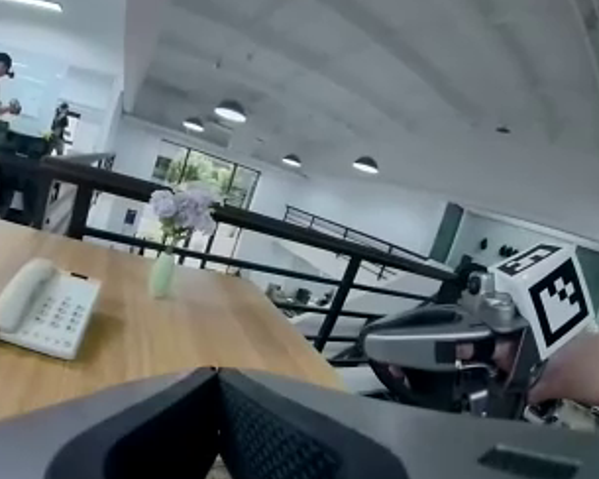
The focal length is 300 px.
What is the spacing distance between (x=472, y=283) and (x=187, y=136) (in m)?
6.866

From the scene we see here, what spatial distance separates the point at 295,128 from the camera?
6.416 meters

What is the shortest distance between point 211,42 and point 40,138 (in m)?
3.813

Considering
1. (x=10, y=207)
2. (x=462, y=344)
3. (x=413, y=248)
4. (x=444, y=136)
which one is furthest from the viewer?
(x=413, y=248)

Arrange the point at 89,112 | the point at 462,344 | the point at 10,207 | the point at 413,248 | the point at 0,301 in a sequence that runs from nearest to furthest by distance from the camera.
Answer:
1. the point at 462,344
2. the point at 0,301
3. the point at 10,207
4. the point at 89,112
5. the point at 413,248

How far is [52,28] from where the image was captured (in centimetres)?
320.3

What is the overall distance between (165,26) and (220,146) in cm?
302.9

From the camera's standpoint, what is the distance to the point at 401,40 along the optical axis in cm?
369.4

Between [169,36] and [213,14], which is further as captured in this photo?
[169,36]

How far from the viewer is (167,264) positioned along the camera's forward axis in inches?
28.51

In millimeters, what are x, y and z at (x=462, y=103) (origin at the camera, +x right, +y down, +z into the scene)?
(2832, -2207, 4701)

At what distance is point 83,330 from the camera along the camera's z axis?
0.416 m

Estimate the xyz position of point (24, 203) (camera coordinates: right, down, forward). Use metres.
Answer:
(-2.097, -0.274, 1.650)

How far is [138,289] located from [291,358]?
0.447 meters

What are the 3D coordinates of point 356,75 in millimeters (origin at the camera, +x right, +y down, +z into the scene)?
(1060, -2709, 4715)

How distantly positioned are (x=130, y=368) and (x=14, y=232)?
691mm

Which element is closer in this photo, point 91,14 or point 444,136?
point 91,14

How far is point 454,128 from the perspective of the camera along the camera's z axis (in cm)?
546.7

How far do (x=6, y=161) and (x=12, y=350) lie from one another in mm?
2071

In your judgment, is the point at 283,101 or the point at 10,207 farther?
the point at 283,101

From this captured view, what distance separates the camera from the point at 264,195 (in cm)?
709.5

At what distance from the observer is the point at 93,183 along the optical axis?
868mm

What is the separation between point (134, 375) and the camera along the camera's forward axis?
422mm
